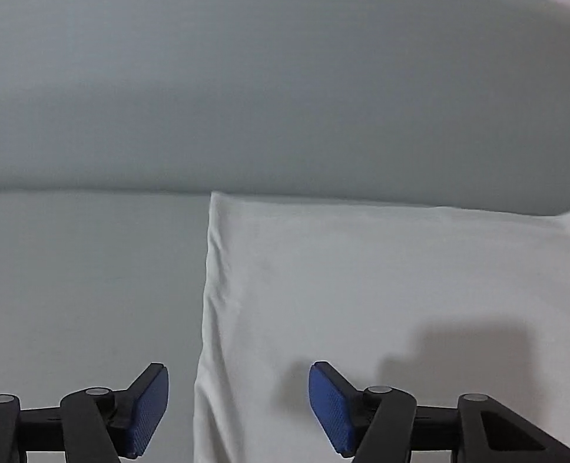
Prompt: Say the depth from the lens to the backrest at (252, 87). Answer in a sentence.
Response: The depth of the backrest at (252, 87) is 16.6 in.

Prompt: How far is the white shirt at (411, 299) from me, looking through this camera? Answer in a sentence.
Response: Along the camera's viewing axis, the white shirt at (411, 299) is 12.9 in out.

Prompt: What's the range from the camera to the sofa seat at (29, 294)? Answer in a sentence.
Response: Seen from the camera, the sofa seat at (29, 294) lies at a depth of 12.1 in.

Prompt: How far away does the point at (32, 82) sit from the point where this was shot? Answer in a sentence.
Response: From where the picture was taken, the point at (32, 82) is about 16.4 in away.

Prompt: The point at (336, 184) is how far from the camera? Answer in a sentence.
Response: The image puts the point at (336, 184) at a depth of 17.6 in.

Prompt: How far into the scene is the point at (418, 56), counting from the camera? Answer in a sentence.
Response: In camera coordinates, the point at (418, 56) has a depth of 16.1 in.

